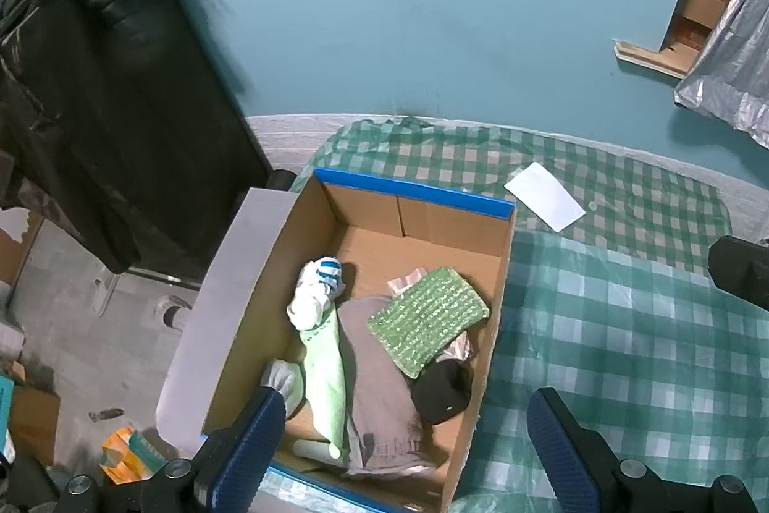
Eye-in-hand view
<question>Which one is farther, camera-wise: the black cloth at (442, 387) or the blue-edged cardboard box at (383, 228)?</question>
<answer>the blue-edged cardboard box</answer>
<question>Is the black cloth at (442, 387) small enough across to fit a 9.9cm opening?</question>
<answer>yes</answer>
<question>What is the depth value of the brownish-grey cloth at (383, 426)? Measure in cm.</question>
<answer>34.1cm</answer>
